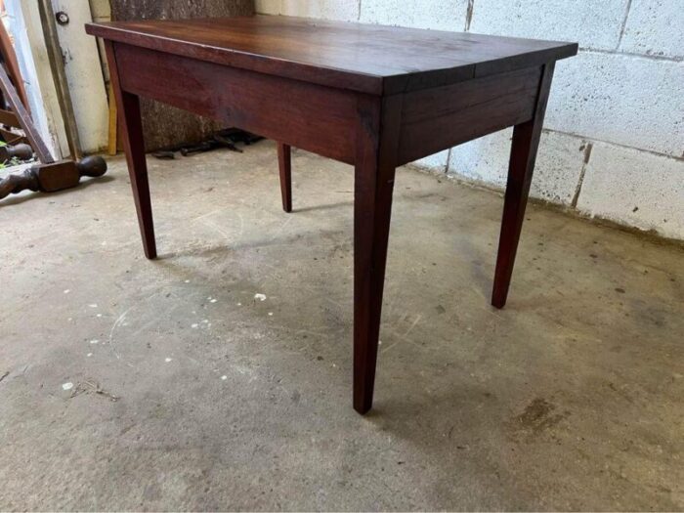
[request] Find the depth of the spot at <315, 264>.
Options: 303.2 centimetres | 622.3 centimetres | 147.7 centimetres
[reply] 147.7 centimetres
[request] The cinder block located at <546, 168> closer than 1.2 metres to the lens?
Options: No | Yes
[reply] No
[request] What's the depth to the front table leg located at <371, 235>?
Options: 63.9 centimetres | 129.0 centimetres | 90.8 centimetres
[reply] 90.8 centimetres
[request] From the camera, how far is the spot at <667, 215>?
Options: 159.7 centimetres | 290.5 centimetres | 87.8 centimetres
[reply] 159.7 centimetres
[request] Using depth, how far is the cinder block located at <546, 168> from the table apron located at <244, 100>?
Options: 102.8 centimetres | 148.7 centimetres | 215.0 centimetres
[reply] 102.8 centimetres
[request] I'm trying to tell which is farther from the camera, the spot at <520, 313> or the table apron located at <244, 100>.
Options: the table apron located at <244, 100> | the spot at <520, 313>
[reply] the spot at <520, 313>
